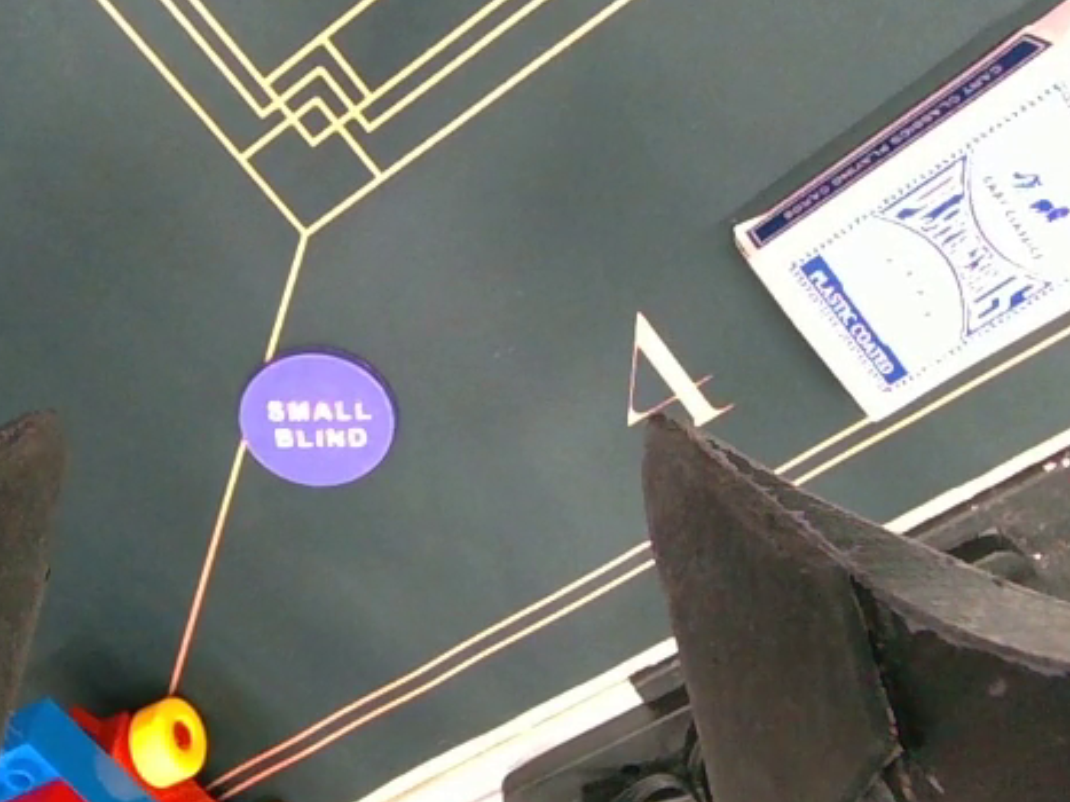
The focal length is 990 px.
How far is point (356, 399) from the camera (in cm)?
29.9
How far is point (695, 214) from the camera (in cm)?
27.4
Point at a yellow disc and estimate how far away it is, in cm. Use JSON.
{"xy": [163, 732], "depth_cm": 33.9}
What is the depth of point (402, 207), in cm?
27.6
